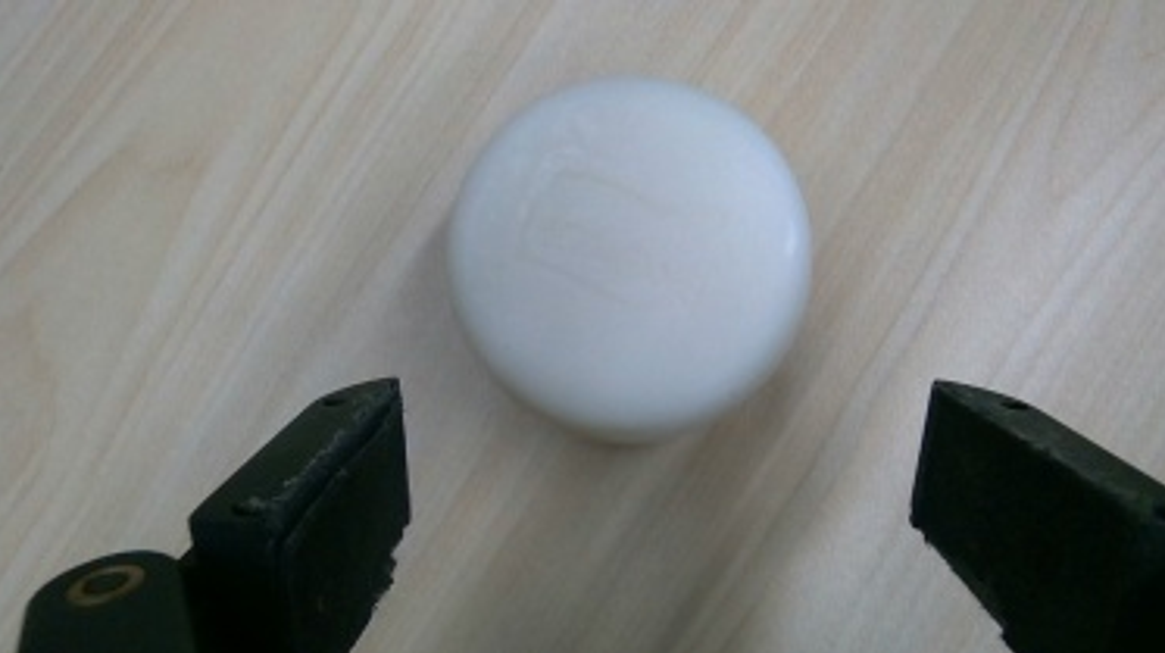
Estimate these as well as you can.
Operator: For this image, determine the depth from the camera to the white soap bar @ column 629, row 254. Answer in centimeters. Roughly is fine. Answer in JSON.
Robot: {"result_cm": 11}
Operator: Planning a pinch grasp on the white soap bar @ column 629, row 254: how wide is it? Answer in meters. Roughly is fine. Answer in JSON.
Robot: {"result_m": 0.06}
